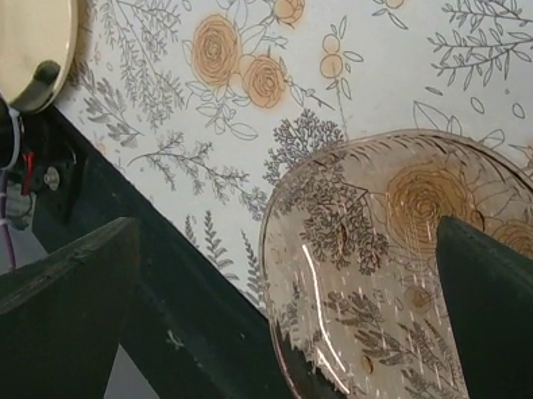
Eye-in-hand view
The forward distance from the fingertips along the gripper's pointing direction to the cream plate at pixel <29, 7> is 282 mm.
The cream plate at pixel <29, 7> lies to the gripper's left.
